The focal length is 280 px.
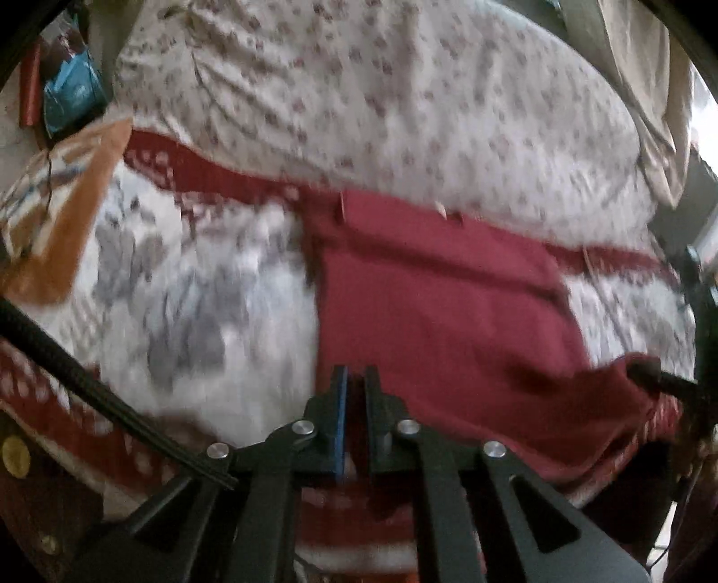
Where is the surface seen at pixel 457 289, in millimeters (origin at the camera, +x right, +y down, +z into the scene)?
(118, -13, 305)

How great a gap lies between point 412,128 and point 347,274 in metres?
0.34

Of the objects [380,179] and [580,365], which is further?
[380,179]

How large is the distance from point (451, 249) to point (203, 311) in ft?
0.97

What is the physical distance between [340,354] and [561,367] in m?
0.26

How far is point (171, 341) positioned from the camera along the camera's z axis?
208 mm

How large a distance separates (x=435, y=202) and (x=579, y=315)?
0.34 m

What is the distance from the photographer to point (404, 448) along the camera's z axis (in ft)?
0.23

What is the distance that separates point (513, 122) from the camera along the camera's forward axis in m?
0.43

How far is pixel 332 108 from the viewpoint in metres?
0.41

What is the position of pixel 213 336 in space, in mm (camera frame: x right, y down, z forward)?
(-122, 31, 214)

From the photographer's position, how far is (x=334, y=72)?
0.39 metres

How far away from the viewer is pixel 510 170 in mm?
460

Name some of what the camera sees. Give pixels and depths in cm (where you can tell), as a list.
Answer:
- flowered quilt [382, 112]: 41.8 cm
- orange cloth [76, 202]
- dark red garment [440, 305]: 27.9 cm

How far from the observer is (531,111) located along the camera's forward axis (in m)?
0.41

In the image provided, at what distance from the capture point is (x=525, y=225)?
50.9 cm

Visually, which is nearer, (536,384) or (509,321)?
(536,384)

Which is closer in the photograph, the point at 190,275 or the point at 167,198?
the point at 190,275
